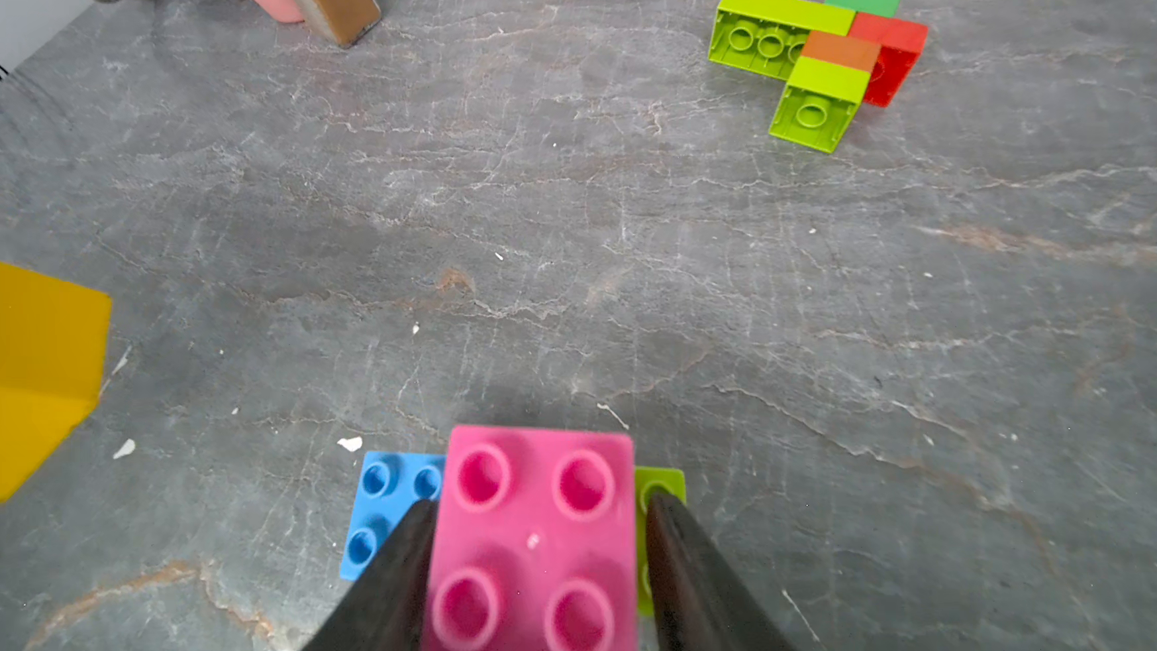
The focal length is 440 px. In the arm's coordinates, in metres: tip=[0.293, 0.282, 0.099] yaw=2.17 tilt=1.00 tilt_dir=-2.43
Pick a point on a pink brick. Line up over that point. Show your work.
Pink brick: at (535, 542)
Spot straight below the gripper: (547, 517)
Error right in the picture ≈ 0.003 m
Error up in the picture ≈ -0.004 m
Picture right, in the arm's axes = (cos(yaw), sin(yaw)) = (cos(2.17), sin(2.17)) = (-0.564, 0.826)
Picture up, in the arm's axes = (-sin(yaw), cos(yaw)) = (-0.826, -0.564)
Move = error right × picture right + error up × picture up = 0.003 × (-0.564, 0.826) + (-0.004) × (-0.826, -0.564) = (0.002, 0.005) m
Target = tip + move = (0.293, 0.282) + (0.002, 0.005) = (0.295, 0.287) m
Length of the move = √(0.002² + 0.005²) = 0.005 m
Lined up before moving (within 0.02 m)? 0.005 < 0.02, so yes
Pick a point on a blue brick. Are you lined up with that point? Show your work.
Blue brick: at (379, 509)
Spot straight below the gripper: (547, 517)
Error right in the picture ≈ -0.052 m
Error up in the picture ≈ 0.004 m
Picture right, in the arm's axes = (cos(yaw), sin(yaw)) = (cos(2.17), sin(2.17)) = (-0.564, 0.826)
Picture up, in the arm's axes = (-sin(yaw), cos(yaw)) = (-0.826, -0.564)
Move = error right × picture right + error up × picture up = -0.052 × (-0.564, 0.826) + 0.004 × (-0.826, -0.564) = (0.026, -0.045) m
Target = tip + move = (0.293, 0.282) + (0.026, -0.045) = (0.319, 0.237) m
Length of the move = √(0.026² + (-0.045)²) = 0.052 m
Lined up (within 0.02 m)? 0.052 ≥ 0.02, so no
